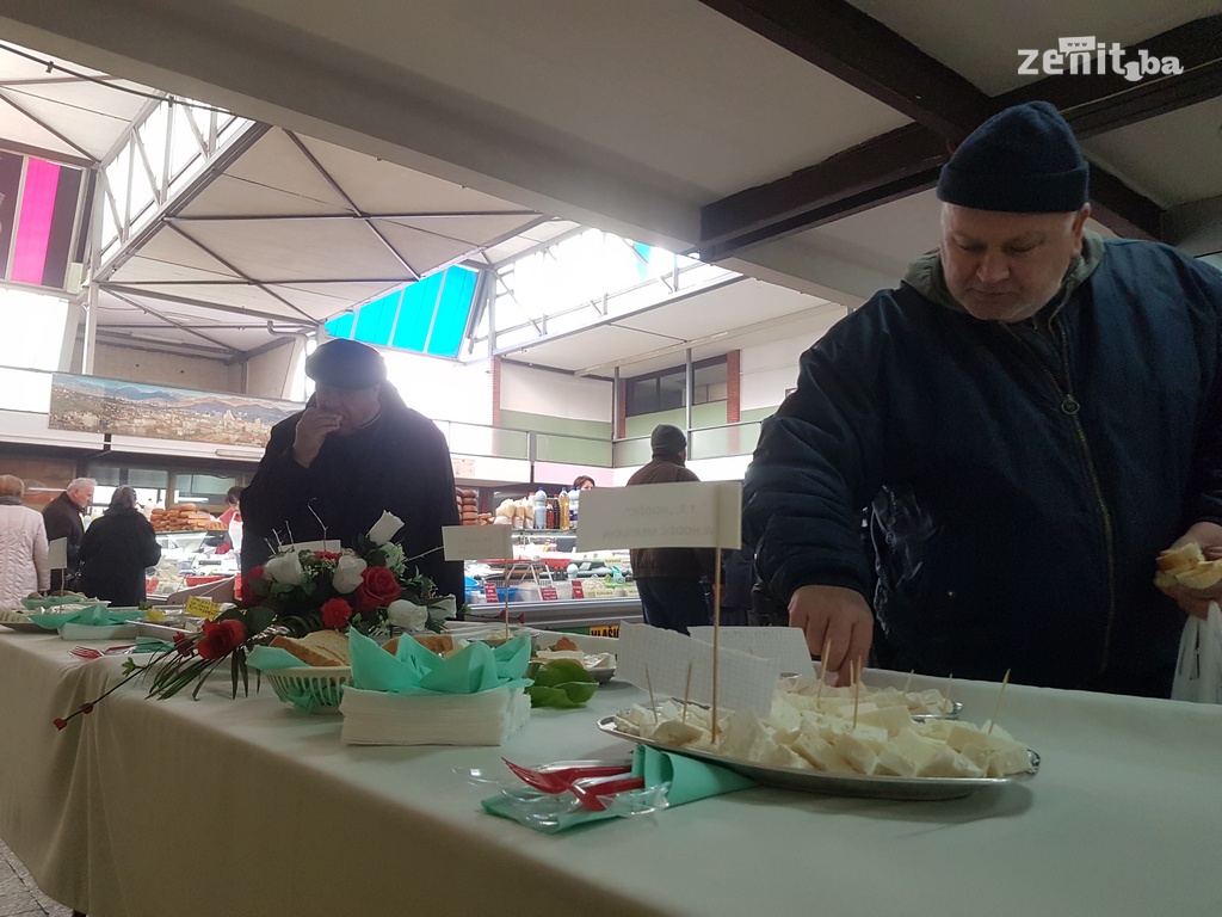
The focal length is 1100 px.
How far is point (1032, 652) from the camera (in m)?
1.536
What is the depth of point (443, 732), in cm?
113.9
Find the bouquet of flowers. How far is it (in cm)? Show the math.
Location: (290, 611)
Opposite edges: (55, 721), (407, 560)
Apparent size = √((407 − 55)² + (721 − 560)²) = 387 px
Real size ≈ 60.2 cm
Depth = focal length × real size ÷ apparent size = 1100 × 60.2 ÷ 387 = 171.1 cm
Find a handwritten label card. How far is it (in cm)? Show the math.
Location: (662, 516)
Opposite edges: (581, 521), (741, 511)
Apparent size = √((741 − 581)² + (521 − 511)²) = 160 px
Real size ≈ 15.3 cm
Depth = focal length × real size ÷ apparent size = 1100 × 15.3 ÷ 160 = 105.2 cm
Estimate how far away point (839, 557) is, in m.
1.391
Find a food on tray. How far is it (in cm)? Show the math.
Location: (834, 739)
Opposite edges: (615, 720), (1029, 757)
Apparent size = √((1029 − 615)² + (757 − 720)²) = 416 px
Real size ≈ 36.9 cm
Depth = focal length × real size ÷ apparent size = 1100 × 36.9 ÷ 416 = 97.6 cm
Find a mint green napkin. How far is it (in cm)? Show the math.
Location: (646, 767)
Opposite edges: (489, 813), (753, 781)
Apparent size = √((753 − 489)² + (813 − 781)²) = 266 px
Real size ≈ 22.4 cm
Depth = focal length × real size ÷ apparent size = 1100 × 22.4 ÷ 266 = 92.6 cm
